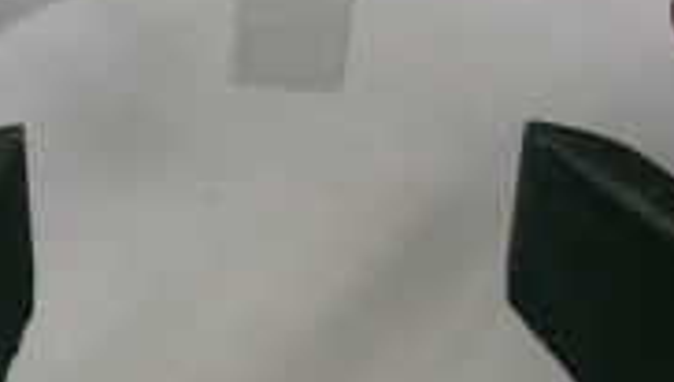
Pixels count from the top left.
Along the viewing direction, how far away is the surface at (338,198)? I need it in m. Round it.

0.27 m

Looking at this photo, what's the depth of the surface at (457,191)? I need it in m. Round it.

0.29 m

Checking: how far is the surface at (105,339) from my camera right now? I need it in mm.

214 mm

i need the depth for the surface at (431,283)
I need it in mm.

258 mm

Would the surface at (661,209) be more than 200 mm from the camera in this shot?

No

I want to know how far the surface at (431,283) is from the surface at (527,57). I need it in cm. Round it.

13 cm

